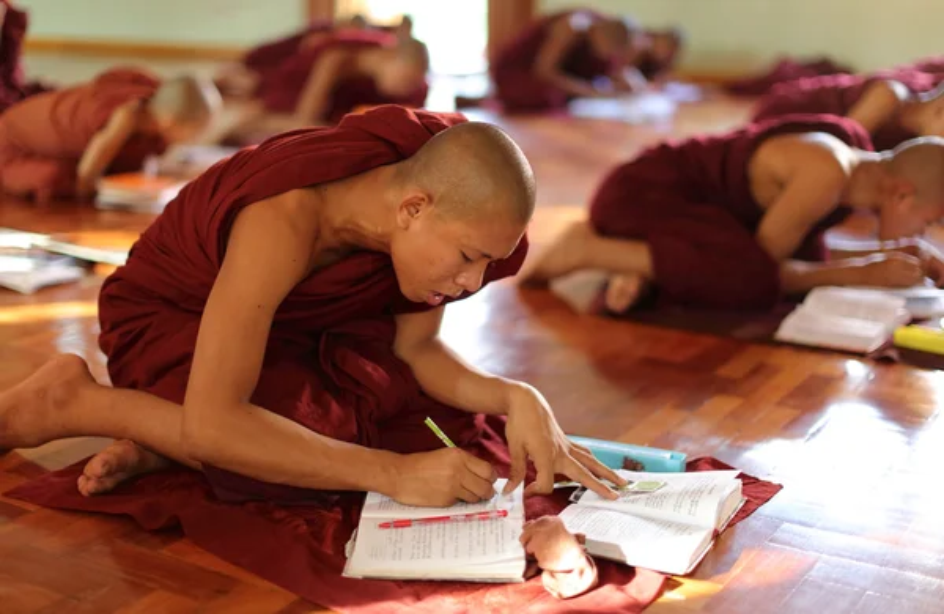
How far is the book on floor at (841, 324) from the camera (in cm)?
286.9
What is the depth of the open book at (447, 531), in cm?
165.3
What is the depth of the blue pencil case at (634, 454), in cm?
197.5
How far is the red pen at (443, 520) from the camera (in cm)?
169.9
